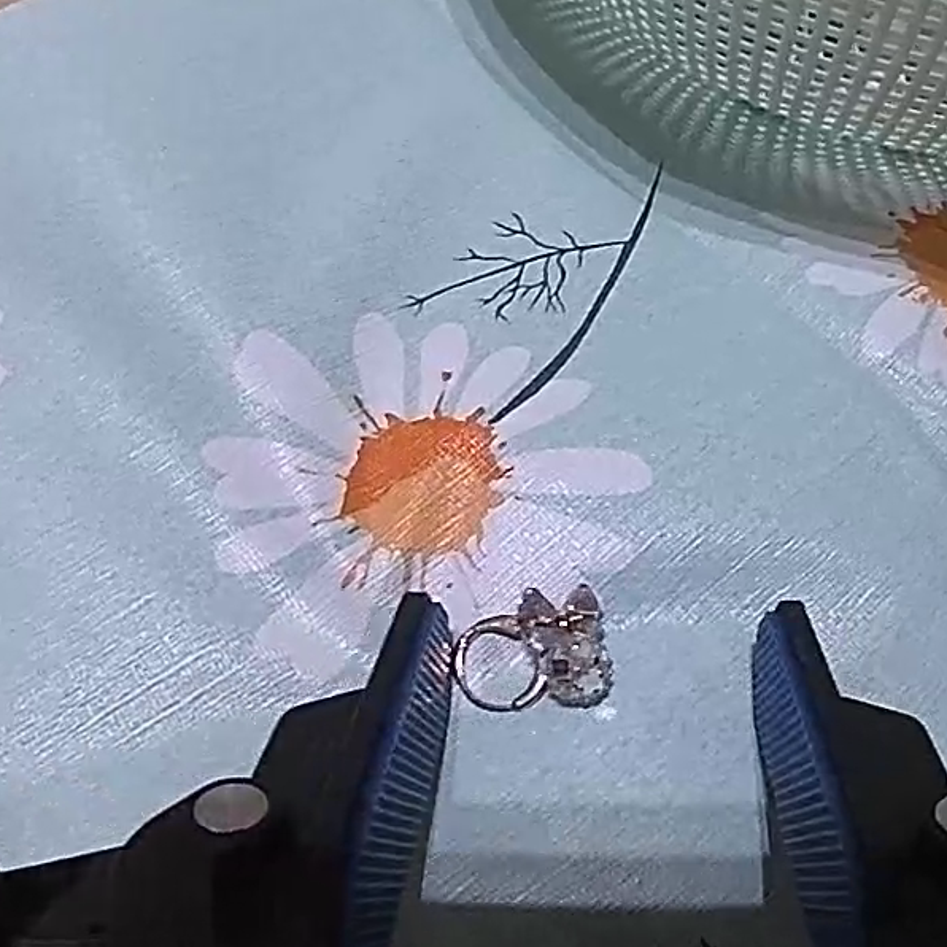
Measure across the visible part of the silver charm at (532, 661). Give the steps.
Physical span ≈ 1.4 cm
Endpoints: (526, 592), (536, 703)
Apparent span = √((536 − 526)² + (703 − 592)²) = 111 px
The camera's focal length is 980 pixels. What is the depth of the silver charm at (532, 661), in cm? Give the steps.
Distance from the camera = focal length × physical span ÷ apparent span = 980 × 1.4 ÷ 111 = 12.4 cm
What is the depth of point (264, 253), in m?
0.151
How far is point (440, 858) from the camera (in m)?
0.103
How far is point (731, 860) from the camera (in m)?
0.107
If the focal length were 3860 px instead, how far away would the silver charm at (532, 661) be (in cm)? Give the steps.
Distance from the camera = focal length × physical span ÷ apparent span = 3860 × 1.4 ÷ 111 = 48.7 cm
